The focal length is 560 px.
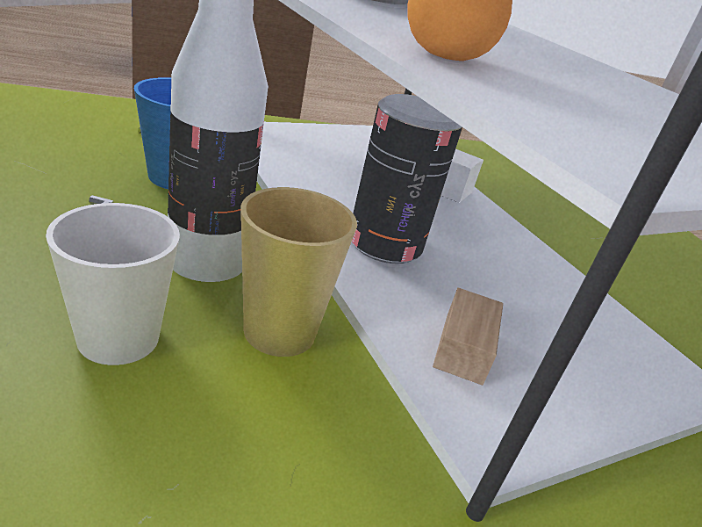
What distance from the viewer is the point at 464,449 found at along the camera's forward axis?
0.313 meters

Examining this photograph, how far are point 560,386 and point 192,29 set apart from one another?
1.062 feet

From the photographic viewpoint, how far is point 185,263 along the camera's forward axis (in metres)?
0.401

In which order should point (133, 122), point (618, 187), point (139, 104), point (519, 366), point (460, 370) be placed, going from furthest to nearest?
1. point (133, 122)
2. point (139, 104)
3. point (519, 366)
4. point (460, 370)
5. point (618, 187)

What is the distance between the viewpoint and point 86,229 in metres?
0.322

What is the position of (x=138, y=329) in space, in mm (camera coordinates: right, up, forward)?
(-119, -37, 315)

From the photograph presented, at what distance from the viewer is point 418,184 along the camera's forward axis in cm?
42.0

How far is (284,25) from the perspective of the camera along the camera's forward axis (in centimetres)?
179.7

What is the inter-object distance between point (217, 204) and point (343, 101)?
2.622 meters

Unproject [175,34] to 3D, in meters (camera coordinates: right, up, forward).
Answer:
(-0.544, 0.710, 1.745)

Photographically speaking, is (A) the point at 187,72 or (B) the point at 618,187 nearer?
(B) the point at 618,187

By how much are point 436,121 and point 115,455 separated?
290 millimetres

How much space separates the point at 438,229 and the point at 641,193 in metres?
0.342

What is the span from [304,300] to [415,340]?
9.5 cm

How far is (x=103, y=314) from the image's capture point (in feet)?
0.976

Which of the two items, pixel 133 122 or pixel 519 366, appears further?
pixel 133 122

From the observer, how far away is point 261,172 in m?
0.557

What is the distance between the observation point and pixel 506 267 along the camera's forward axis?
1.626 ft

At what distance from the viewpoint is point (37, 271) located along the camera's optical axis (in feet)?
1.246

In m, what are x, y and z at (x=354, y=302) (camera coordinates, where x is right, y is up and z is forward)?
(0.002, -0.028, 0.407)

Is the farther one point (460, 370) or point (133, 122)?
point (133, 122)

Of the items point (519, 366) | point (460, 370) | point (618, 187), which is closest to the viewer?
point (618, 187)

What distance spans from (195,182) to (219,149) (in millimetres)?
29
